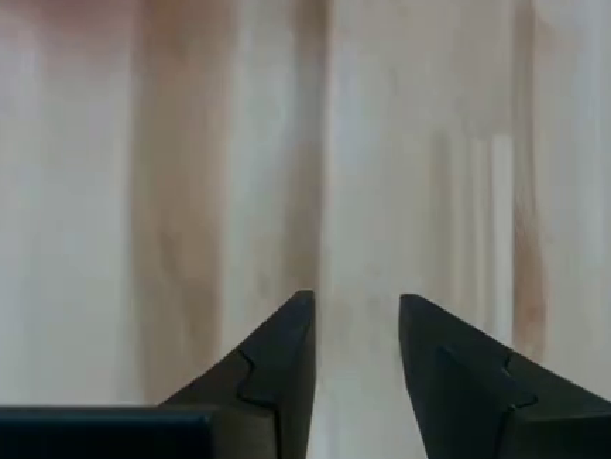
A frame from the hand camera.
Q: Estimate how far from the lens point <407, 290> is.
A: 20.8 centimeters
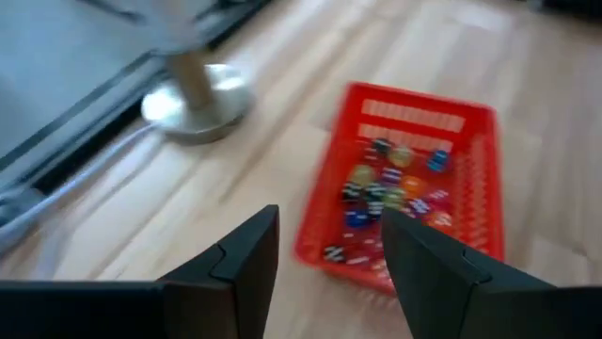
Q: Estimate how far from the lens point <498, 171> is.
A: 19.4 centimeters
